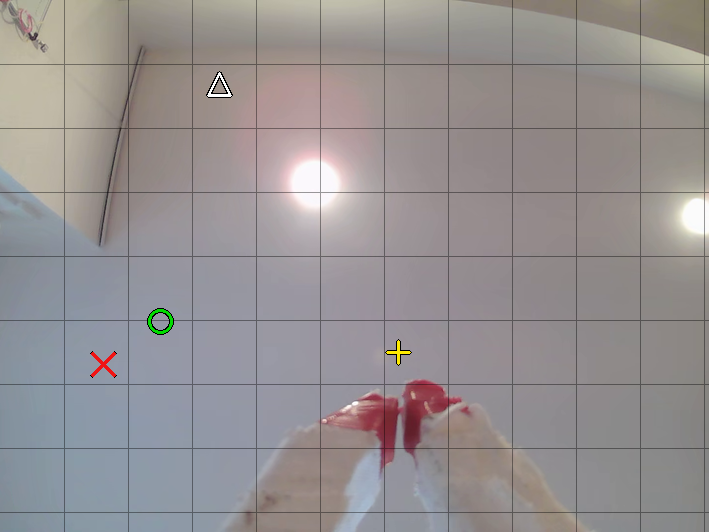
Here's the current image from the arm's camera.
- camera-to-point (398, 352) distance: 19 inches.
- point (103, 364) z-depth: 19 inches.
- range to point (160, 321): 19 inches.
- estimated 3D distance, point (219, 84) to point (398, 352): 11 inches.
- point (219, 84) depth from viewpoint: 20 inches.
